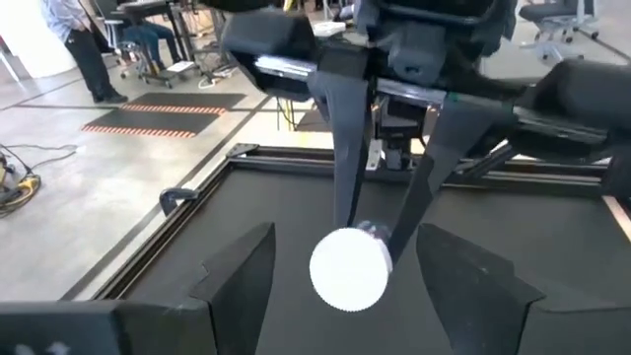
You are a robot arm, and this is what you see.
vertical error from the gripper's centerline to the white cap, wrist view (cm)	0.5 down
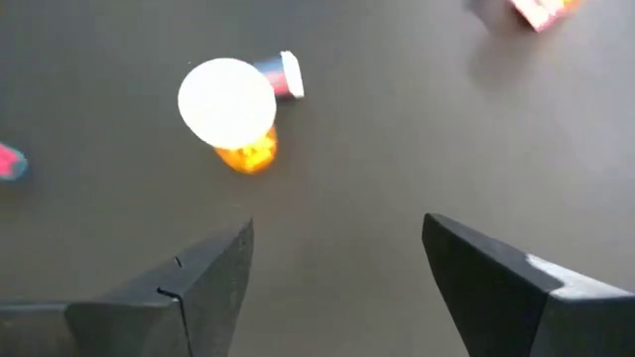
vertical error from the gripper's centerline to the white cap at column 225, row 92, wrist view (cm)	3.9 up
